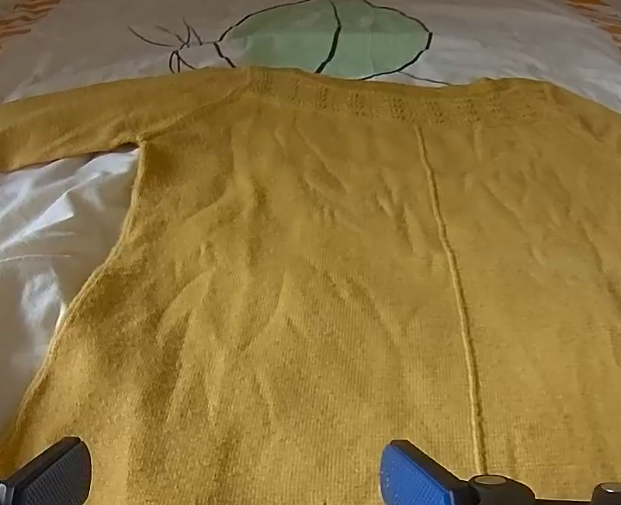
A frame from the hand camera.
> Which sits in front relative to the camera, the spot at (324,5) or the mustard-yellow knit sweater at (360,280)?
Closer: the mustard-yellow knit sweater at (360,280)
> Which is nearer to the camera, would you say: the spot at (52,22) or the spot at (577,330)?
the spot at (577,330)
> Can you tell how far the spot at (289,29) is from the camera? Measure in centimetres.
Estimated at 63.4 cm.
